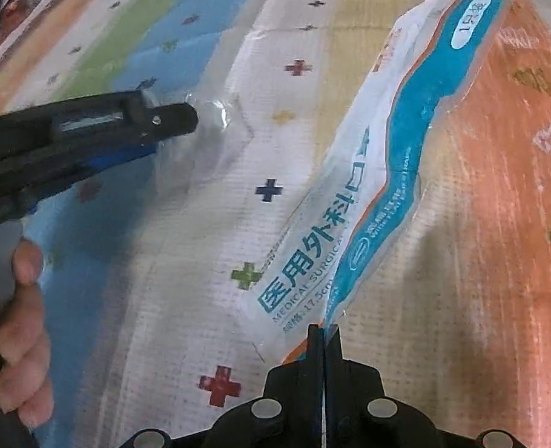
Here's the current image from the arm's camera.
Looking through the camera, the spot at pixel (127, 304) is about 20.0 centimetres away.
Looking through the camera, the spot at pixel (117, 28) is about 42.2 centimetres away.
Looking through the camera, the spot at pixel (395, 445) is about 6.3 centimetres away.
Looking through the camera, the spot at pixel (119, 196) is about 24.7 centimetres away.
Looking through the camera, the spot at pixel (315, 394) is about 8.3 centimetres away.
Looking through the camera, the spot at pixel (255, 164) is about 23.3 centimetres away.
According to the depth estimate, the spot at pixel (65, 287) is 21.9 centimetres from the camera.
